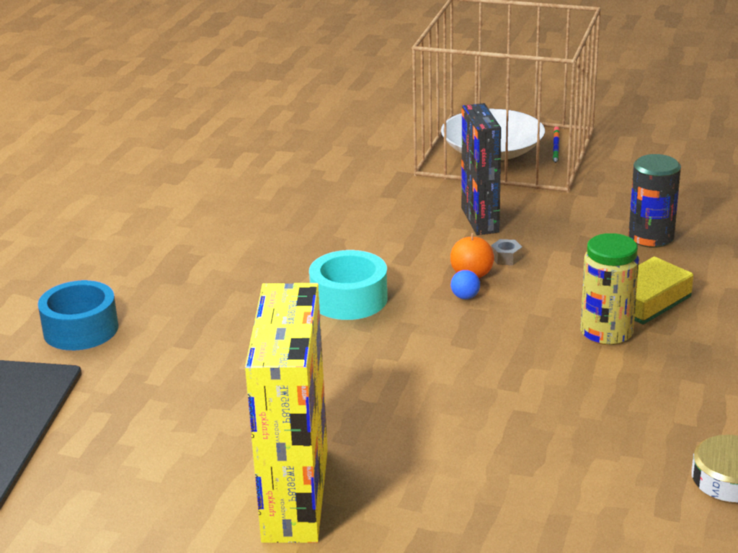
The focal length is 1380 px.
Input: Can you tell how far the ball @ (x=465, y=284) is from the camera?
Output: about 186 centimetres
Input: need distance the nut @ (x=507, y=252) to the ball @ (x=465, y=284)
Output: about 12 centimetres
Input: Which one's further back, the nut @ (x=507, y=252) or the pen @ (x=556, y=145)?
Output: the pen
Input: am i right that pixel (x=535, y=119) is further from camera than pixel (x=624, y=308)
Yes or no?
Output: yes
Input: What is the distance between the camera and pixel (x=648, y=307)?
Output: about 180 centimetres
